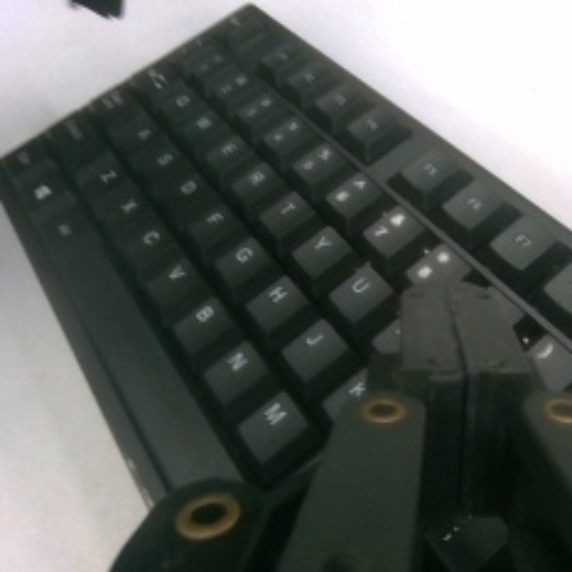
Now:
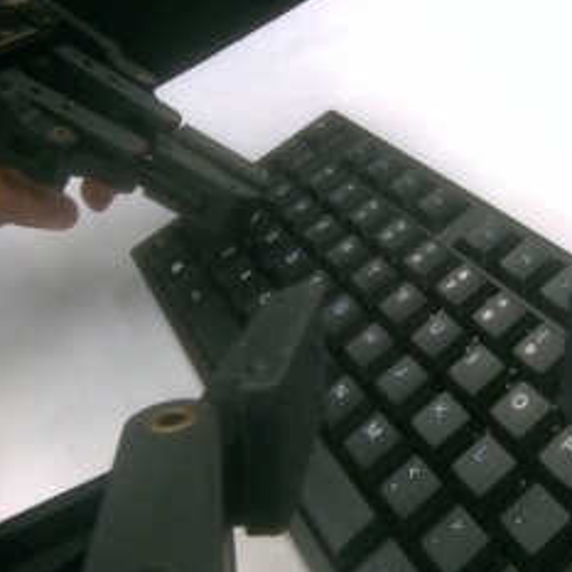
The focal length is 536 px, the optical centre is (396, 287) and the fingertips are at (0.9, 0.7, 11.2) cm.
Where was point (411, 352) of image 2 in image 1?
[327, 315]
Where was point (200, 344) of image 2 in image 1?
[67, 292]
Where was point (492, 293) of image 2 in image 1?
[431, 244]
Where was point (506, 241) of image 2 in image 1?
[452, 180]
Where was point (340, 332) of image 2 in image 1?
[242, 286]
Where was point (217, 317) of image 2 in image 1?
[91, 260]
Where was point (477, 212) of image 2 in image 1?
[419, 141]
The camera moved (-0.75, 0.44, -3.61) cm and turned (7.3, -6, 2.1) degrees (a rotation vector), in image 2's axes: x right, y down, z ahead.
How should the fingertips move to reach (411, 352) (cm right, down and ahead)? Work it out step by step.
Same point in image 1: (327, 315)
Lens distortion: small
Without the rotation = (327, 315) rotated by (-7.3, 6, -2.1) degrees = (385, 385)
Disparity in y = 385 − 352 = 33 px
Pixels from centre = 385 − 287 = 98 px
Depth = (focal length × move down − pixels from centre × move ahead) / disparity = (536 × 0.44 − 98 × (-3.61)) / 33 = (235.84 − (-353.78)) / 33 = 589.62 / 33 = 17.9 cm
Right of the camera = (x − centre x) × depth / focal length = (411 − 396) × 17.9 / 536 = 0.5 cm
Down from the camera = (y − centre y) × depth / focal length = (352 − 287) × 17.9 / 536 = 2.2 cm
Offset = (right, down, depth) − fingertips = (0.5, 2.2, 17.9) − (0.9, 0.7, 11.2) = (-0.4, 1.5, 6.7) cm
Between the fingers? no
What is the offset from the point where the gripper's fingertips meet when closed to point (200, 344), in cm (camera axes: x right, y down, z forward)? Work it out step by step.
Same point in image 1: (67, 292)
Lens distortion: small
Without the rotation = (67, 292) rotated by (-7.3, 6, -2.1) degrees = (139, 369)
Disparity in x = 139 − 200 = -61 px
Pixels from centre = 139 − 396 = -257 px
Depth = (focal length × move right − pixels from centre × move ahead) / disparity = (536 × (-0.75) − (-257) × (-3.61)) / (-61) = (-402 − 927.77) / (-61) = -1329.77 / (-61) = 21.8 cm
Right of the camera = (x − centre x) × depth / focal length = (200 − 396) × 21.8 / 536 = -8.0 cm
Down from the camera = (y − centre y) × depth / focal length = (344 − 287) × 21.8 / 536 = 2.3 cm
Offset = (right, down, depth) − fingertips = (-8.0, 2.3, 21.8) − (0.9, 0.7, 11.2) = (-8.9, 1.6, 10.6) cm
Between the fingers? no
